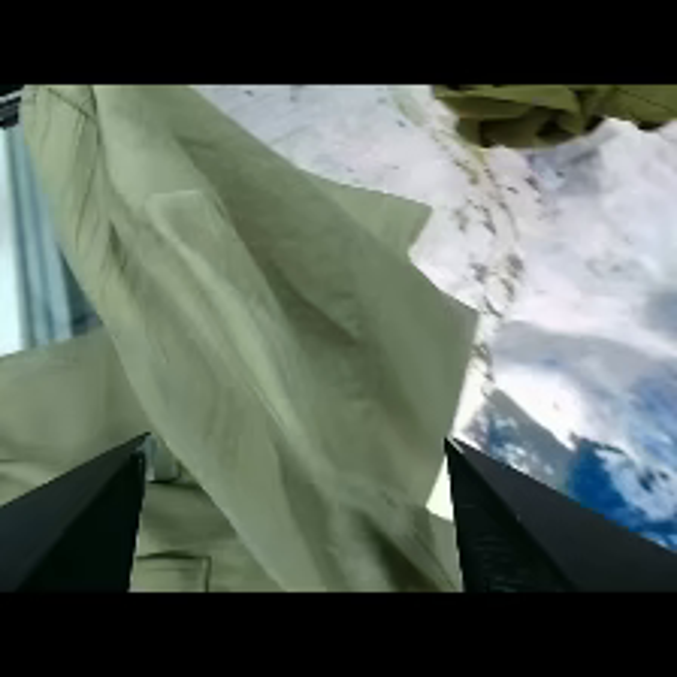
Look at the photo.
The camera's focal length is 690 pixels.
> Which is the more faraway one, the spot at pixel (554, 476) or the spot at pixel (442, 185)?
The spot at pixel (442, 185)
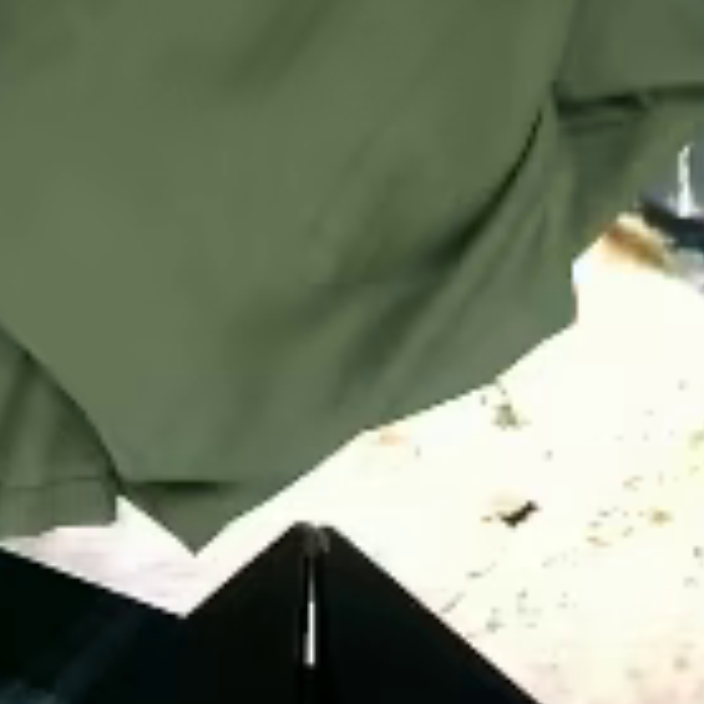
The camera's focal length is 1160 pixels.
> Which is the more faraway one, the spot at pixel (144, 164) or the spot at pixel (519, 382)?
The spot at pixel (519, 382)
